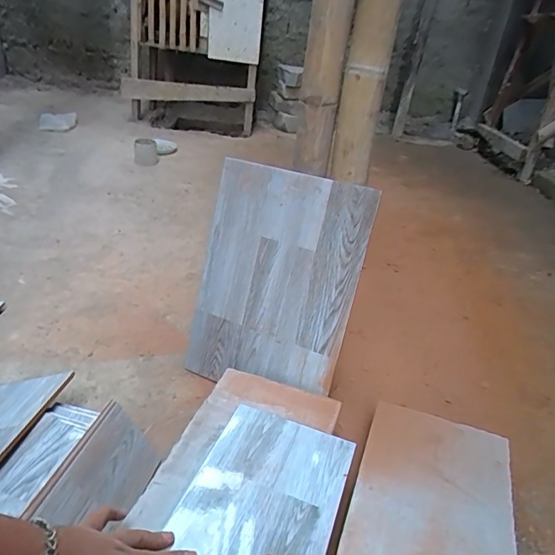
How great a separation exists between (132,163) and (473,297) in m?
1.395

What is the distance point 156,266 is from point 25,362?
1.466 ft

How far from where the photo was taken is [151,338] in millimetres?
941

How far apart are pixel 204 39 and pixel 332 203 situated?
1911 mm

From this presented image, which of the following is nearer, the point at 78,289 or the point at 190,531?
the point at 190,531

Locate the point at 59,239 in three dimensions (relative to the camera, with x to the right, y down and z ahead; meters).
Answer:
(-0.598, -0.105, 1.266)

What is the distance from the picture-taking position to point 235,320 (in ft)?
2.704

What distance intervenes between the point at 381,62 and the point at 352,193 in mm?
188

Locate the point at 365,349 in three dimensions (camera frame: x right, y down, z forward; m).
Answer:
(0.190, 0.154, 0.995)

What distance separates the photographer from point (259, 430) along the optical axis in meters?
0.663

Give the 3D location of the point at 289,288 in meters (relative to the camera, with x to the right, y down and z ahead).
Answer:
(0.020, 0.019, 0.781)

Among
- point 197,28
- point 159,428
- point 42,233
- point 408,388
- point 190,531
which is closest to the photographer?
point 190,531

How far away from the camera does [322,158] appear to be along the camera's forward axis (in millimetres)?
761

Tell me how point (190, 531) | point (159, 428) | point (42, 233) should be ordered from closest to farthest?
point (190, 531)
point (159, 428)
point (42, 233)

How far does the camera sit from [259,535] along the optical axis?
1.750 feet

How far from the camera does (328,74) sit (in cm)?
71.8

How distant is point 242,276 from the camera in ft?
2.666

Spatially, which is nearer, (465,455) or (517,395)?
(465,455)

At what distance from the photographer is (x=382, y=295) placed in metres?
1.157

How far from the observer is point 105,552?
0.433 meters

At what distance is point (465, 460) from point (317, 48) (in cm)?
64.6

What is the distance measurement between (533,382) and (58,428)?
2.978ft

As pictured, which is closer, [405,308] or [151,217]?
[405,308]
